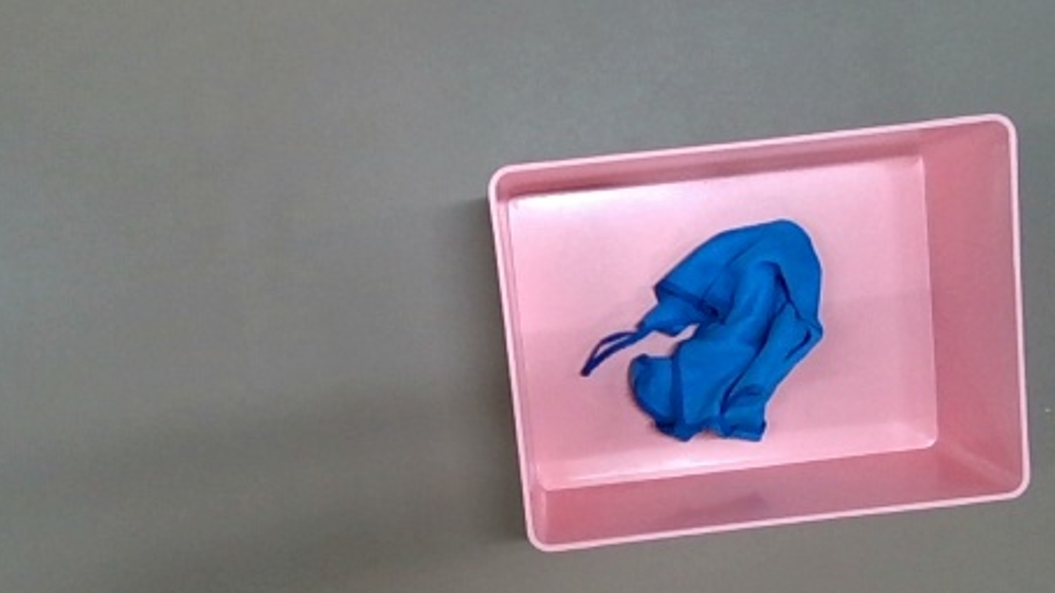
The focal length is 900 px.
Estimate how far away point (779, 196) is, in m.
0.653
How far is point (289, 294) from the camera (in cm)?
65.7
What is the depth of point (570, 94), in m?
0.638
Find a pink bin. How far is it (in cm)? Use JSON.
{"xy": [902, 417], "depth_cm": 67.7}
